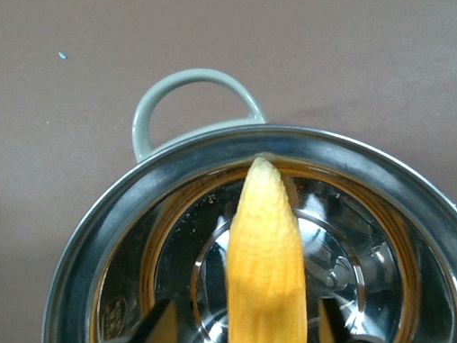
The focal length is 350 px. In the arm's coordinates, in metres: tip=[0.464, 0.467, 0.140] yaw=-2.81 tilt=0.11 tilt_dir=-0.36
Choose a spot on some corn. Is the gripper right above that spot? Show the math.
Corn: at (267, 262)
Where the gripper would land: (250, 302)
Error right in the image ~ 0.009 m
Error up in the image ~ 0.021 m
Image right, in the arm's axes = (cos(yaw), sin(yaw)) = (cos(-2.81), sin(-2.81)) = (-0.946, -0.326)
Image up, in the arm's axes = (-sin(yaw), cos(yaw)) = (0.326, -0.946)
Move = error right * image right + error up * image up = 0.009 * (-0.946, -0.326) + 0.021 * (0.326, -0.946) = (-0.002, -0.023) m
New position = tip + move = (0.464, 0.467) + (-0.002, -0.023) = (0.462, 0.444) m
Distance to move = sqrt((-0.002)**2 + (-0.023)**2) = 0.023 m
Lined up (within 0.02 m)? 0.023 >= 0.02, so no
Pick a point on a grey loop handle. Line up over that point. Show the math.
Grey loop handle: at (192, 101)
Where the gripper would land: (250, 302)
Error right in the image ~ -0.063 m
Error up in the image ~ 0.123 m
Image right, in the arm's axes = (cos(yaw), sin(yaw)) = (cos(-2.81), sin(-2.81)) = (-0.946, -0.326)
Image up, in the arm's axes = (-sin(yaw), cos(yaw)) = (0.326, -0.946)
Move = error right * image right + error up * image up = -0.063 * (-0.946, -0.326) + 0.123 * (0.326, -0.946) = (0.100, -0.096) m
New position = tip + move = (0.464, 0.467) + (0.100, -0.096) = (0.564, 0.371) m
Distance to move = sqrt(0.100**2 + (-0.096)**2) = 0.139 m
Lined up before moving (within 0.02 m)? 0.139 >= 0.02, so no
